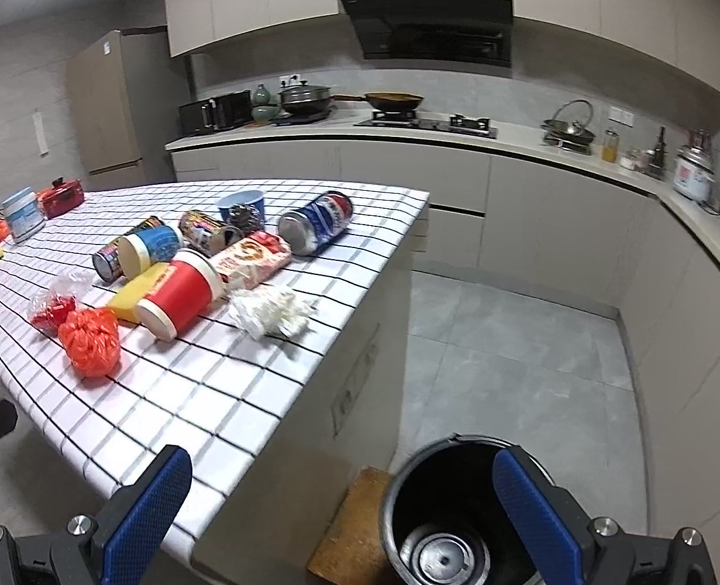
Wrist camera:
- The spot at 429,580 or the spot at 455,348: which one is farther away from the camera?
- The spot at 455,348
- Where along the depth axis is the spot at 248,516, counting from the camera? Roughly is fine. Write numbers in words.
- Twenty-five centimetres
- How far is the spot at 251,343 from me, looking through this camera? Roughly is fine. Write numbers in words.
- Thirty-three centimetres
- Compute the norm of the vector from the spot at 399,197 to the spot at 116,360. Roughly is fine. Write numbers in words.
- Fifty-four centimetres
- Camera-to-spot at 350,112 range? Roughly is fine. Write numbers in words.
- Two hundred twenty centimetres
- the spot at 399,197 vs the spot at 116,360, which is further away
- The spot at 399,197
